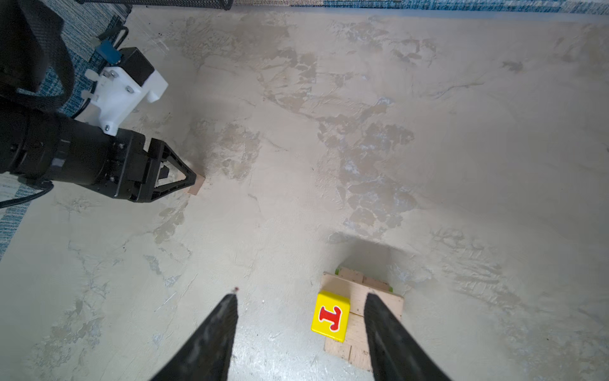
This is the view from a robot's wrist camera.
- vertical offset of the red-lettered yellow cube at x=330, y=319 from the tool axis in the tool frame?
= 8.9 cm down
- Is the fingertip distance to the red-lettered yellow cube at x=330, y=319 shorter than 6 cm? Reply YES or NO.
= NO
